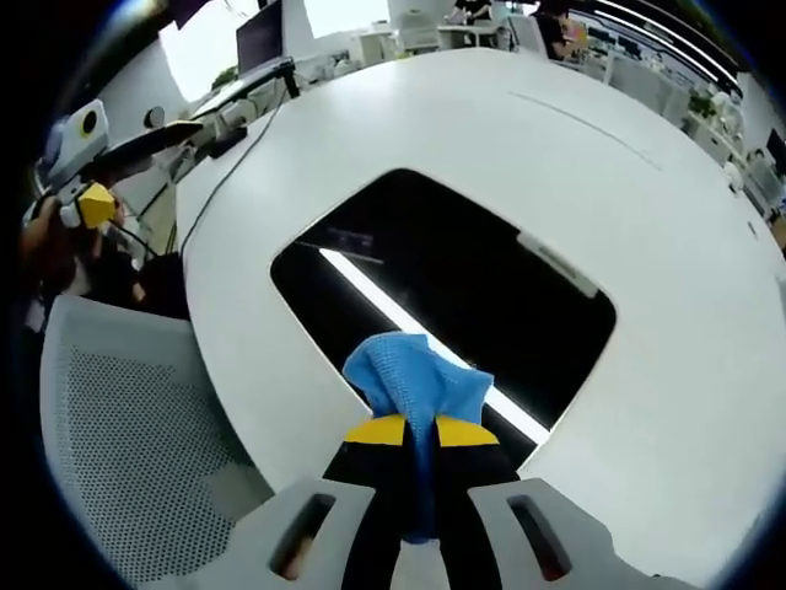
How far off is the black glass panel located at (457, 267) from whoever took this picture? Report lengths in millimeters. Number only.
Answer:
169
